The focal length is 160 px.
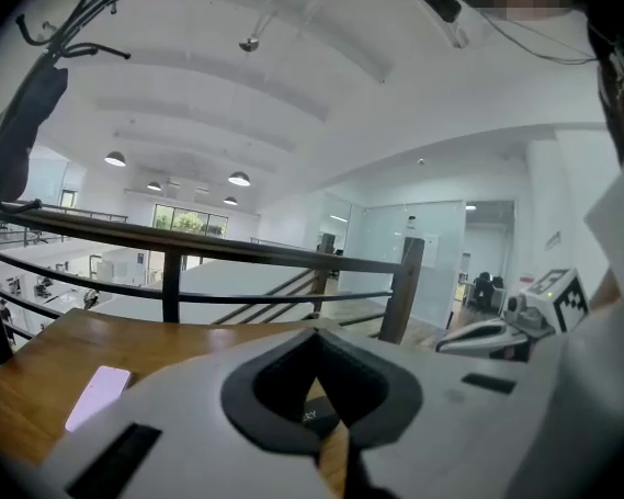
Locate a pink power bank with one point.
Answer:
[98,395]

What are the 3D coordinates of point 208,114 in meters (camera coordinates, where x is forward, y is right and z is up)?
(2.776, -2.350, 3.087)

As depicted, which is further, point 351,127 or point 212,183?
point 212,183

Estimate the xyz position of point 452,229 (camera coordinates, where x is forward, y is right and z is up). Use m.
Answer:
(2.512, 2.580, 0.357)

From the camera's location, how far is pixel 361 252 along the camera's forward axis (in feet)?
13.800

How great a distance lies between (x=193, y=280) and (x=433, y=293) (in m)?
3.807

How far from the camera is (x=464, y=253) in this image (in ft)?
8.024

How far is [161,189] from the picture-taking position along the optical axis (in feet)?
15.783

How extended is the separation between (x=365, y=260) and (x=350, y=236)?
340.4 centimetres

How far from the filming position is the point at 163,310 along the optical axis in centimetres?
46.9

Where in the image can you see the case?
[316,417]

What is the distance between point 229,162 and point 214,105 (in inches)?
79.82

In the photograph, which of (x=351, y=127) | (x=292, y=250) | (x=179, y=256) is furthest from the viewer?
(x=351, y=127)

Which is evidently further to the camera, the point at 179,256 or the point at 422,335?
the point at 422,335

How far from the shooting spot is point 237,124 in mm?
3172

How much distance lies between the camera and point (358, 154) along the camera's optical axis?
2.070 meters

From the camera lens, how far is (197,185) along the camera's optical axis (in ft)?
16.903

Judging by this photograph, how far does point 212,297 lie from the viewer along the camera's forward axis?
56.8 cm

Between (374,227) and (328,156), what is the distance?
6.988 ft
